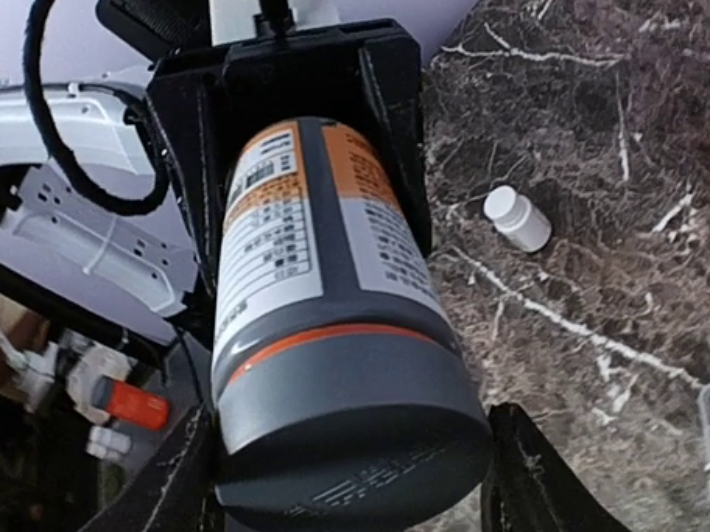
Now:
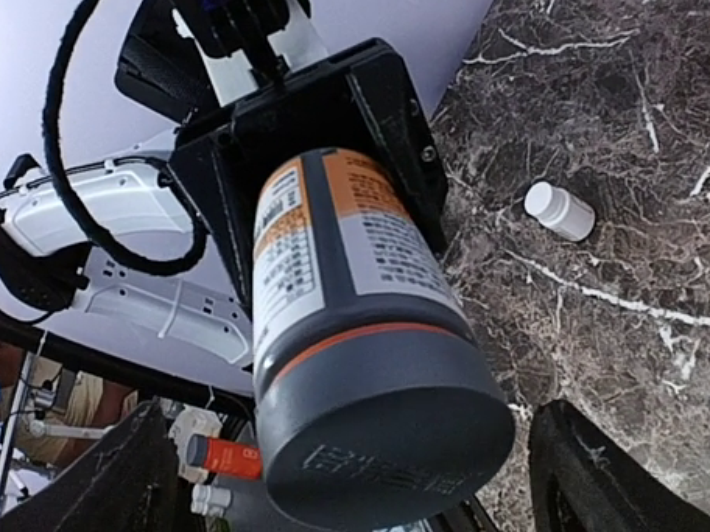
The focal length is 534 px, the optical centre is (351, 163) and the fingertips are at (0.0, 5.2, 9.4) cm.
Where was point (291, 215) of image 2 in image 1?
[284, 181]
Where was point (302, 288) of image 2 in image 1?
[296, 267]
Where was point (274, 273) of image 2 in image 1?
[259, 241]
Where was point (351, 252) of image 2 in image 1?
[353, 240]
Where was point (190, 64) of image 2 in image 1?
[183, 2]
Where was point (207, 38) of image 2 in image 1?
out of view
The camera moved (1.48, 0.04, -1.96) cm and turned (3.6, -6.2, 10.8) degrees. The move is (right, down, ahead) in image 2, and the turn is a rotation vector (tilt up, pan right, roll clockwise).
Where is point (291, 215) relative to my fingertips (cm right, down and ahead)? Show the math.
Same point in image 1: (284, 181)
Lens distortion: small
Without the rotation = (284, 181) rotated by (-3.6, 6.2, -10.8) degrees = (349, 221)
Shift in x = 349 - 291 = 58 px
Pixels from centre = 349 - 351 = -2 px
Depth = (focal length * move right - pixels from centre * move ahead) / shift = (534 * 1.48 - (-2) * (-1.96)) / 58 = (790.32 - 3.92) / 58 = 786.4 / 58 = 13.6 cm
Right of the camera = (x - centre x) * depth / focal length = (291 - 351) * 13.6 / 534 = -1.5 cm
Down from the camera = (y - centre y) * depth / focal length = (215 - 163) * 13.6 / 534 = 1.3 cm
From the fingertips = (right, down, depth) - fingertips = (-1.5, 1.3, 13.6) - (0.0, 5.2, 9.4) = (-1.5, -3.9, 4.2) cm
Between the fingers? no
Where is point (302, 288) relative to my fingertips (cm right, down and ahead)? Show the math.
Same point in image 1: (296, 267)
Lens distortion: small
Without the rotation = (296, 267) rotated by (-3.6, 6.2, -10.8) degrees = (377, 305)
Shift in x = 377 - 302 = 75 px
Pixels from centre = 377 - 351 = 26 px
Depth = (focal length * move right - pixels from centre * move ahead) / shift = (534 * 1.48 - 26 * (-1.96)) / 75 = (790.32 - (-50.96)) / 75 = 841.28 / 75 = 11.2 cm
Right of the camera = (x - centre x) * depth / focal length = (302 - 351) * 11.2 / 534 = -1.0 cm
Down from the camera = (y - centre y) * depth / focal length = (288 - 163) * 11.2 / 534 = 2.6 cm
From the fingertips = (right, down, depth) - fingertips = (-1.0, 2.6, 11.2) - (0.0, 5.2, 9.4) = (-1.0, -2.6, 1.8) cm
Between the fingers? no
